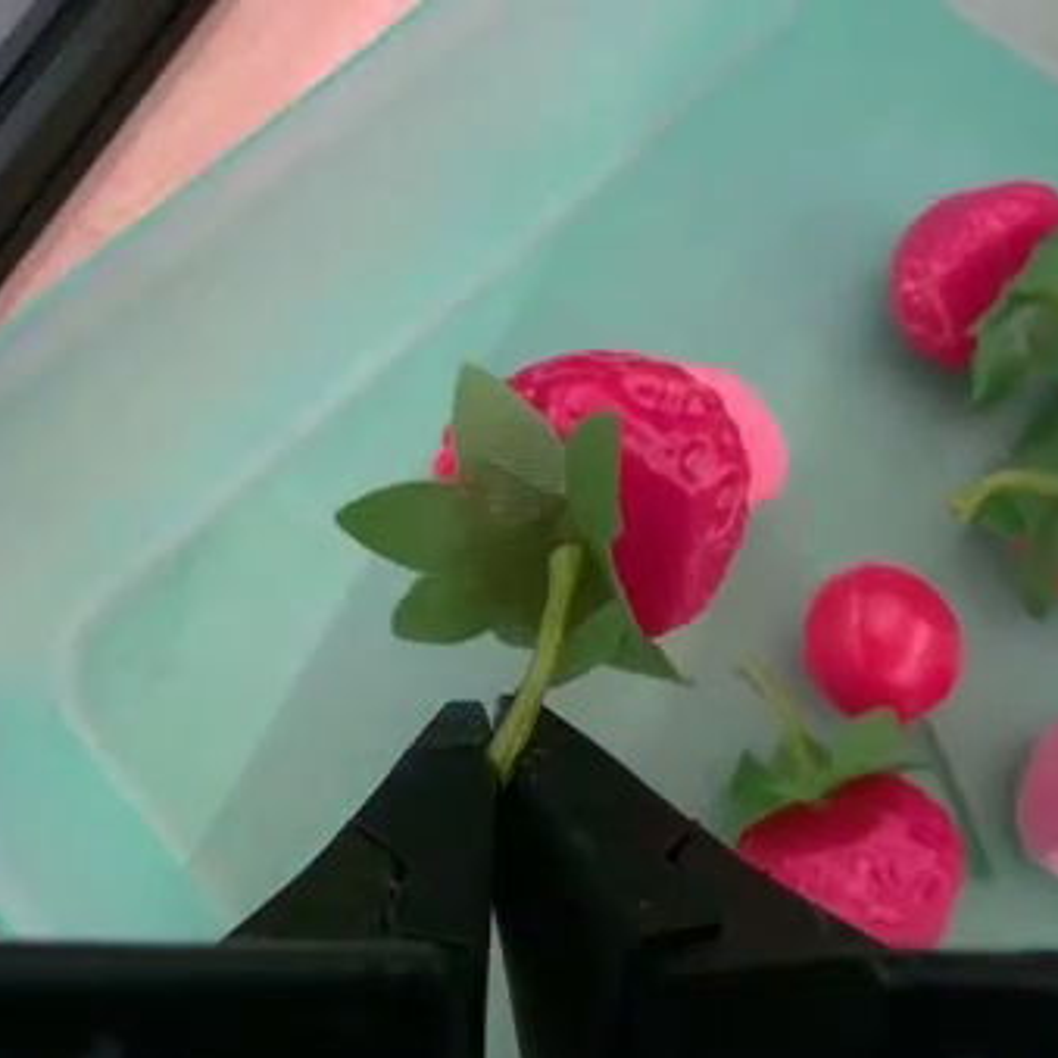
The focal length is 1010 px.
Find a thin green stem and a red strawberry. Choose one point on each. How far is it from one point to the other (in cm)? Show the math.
Thin green stem: pixel (566, 560), depth: about 10.0 cm
Red strawberry: pixel (969, 244), depth: about 17.3 cm
Gap in the image plane: about 9.9 cm
Depth gap = 17.3 - 10.0 = 7.3 cm
Distance = sqrt(gap in the image plane^2 + depth gap^2) = sqrt(9.9^2 + 7.3^2) = 12.3 cm
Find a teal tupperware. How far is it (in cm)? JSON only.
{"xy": [582, 173], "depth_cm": 21.4}
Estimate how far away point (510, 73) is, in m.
0.219
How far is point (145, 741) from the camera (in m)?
0.185
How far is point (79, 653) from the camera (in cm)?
19.1
